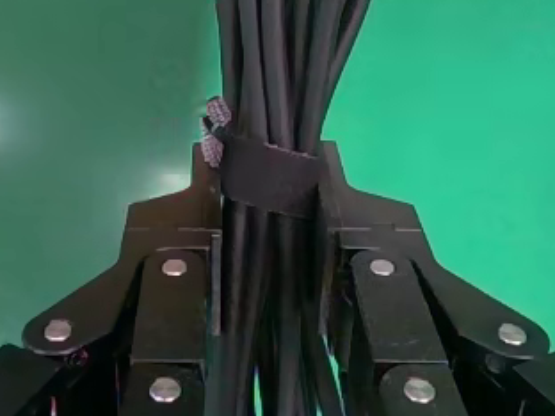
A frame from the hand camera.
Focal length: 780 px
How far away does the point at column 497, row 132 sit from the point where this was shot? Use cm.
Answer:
31.5
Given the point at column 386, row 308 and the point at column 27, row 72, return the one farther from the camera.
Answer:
point at column 27, row 72
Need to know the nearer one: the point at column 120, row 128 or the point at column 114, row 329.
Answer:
point at column 114, row 329
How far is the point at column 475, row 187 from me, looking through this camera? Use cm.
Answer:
32.4
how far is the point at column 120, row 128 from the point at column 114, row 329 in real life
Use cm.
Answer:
30.5
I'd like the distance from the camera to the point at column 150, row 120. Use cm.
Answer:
39.3
